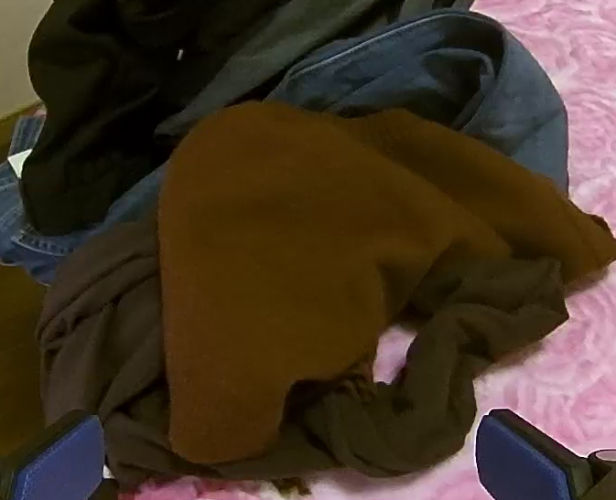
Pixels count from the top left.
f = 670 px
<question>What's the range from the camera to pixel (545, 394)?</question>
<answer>I'd say 50.4 centimeters.</answer>
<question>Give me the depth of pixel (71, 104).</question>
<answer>Close to 52.3 centimeters.</answer>
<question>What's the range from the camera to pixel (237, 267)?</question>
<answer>Maybe 47.8 centimeters.</answer>
